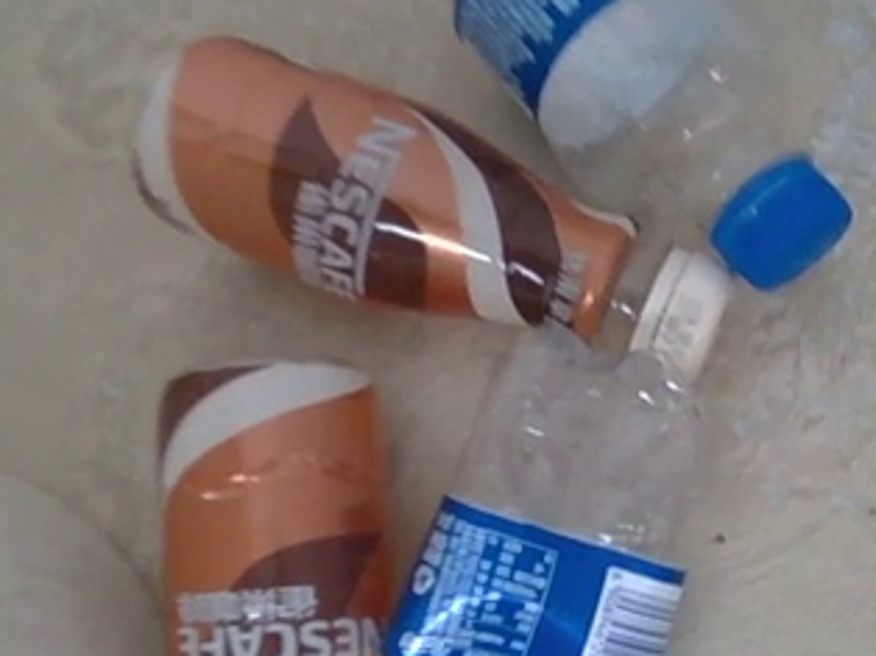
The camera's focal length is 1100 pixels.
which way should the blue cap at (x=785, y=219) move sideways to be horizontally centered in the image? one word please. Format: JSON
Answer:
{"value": "left"}
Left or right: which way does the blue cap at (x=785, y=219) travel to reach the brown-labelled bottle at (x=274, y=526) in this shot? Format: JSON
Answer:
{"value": "left"}
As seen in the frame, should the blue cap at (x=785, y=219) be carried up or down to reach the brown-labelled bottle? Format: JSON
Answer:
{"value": "down"}
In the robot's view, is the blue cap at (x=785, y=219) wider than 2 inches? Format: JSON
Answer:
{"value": false}
